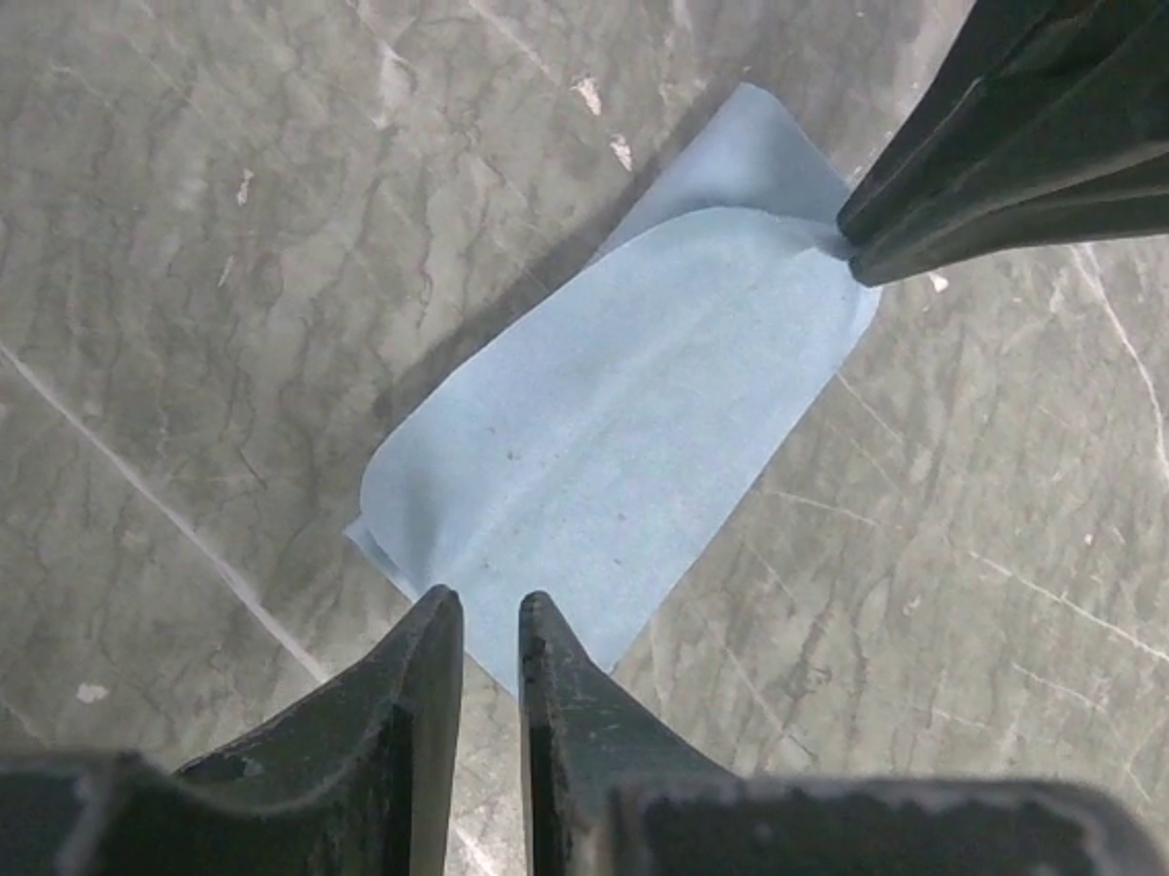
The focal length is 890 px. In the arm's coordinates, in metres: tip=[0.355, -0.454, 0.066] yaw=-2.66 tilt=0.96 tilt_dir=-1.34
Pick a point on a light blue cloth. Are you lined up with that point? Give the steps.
Light blue cloth: at (560, 478)
Spot straight below the gripper: (426, 585)
Gap right in the image ~ 0.030 m
Gap up in the image ~ 0.024 m
Image right, in the arm's axes = (cos(yaw), sin(yaw)) = (cos(-2.66), sin(-2.66)) = (-0.886, -0.463)
Image up, in the arm's axes = (-sin(yaw), cos(yaw)) = (0.463, -0.886)
Move = gap right * image right + gap up * image up = 0.030 * (-0.886, -0.463) + 0.024 * (0.463, -0.886) = (-0.015, -0.035) m
Target = tip + move = (0.355, -0.454) + (-0.015, -0.035) = (0.340, -0.489) m
Distance to move = sqrt((-0.015)**2 + (-0.035)**2) = 0.038 m
Lined up (within 0.02 m)? 0.038 >= 0.02, so no
